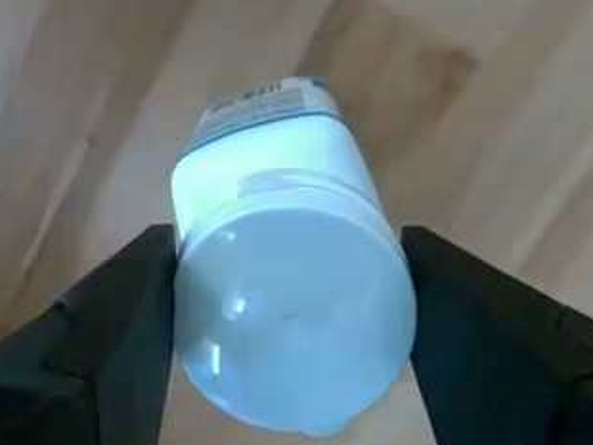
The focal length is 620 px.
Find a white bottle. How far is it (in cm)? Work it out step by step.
Position in the image: (295, 323)
Edge pixels: (183, 258), (403, 255)
Apparent size = sqrt((403 - 183)^2 + (258 - 255)^2) = 220 px
Actual size ≈ 3.4 cm
Distance from the camera = focal length * actual size / apparent size = 620 * 3.4 / 220 = 9.6 cm
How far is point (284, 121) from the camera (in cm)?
12.6
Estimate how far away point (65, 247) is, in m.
0.20
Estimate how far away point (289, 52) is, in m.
0.18
